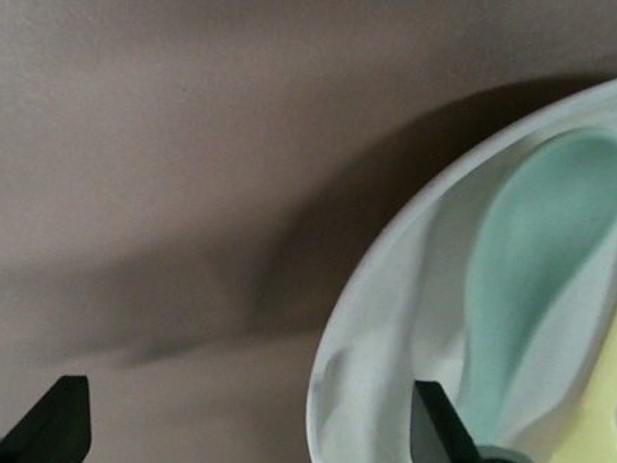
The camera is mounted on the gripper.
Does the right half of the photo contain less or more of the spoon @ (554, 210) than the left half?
more
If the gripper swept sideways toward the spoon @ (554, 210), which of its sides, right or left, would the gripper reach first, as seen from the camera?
left
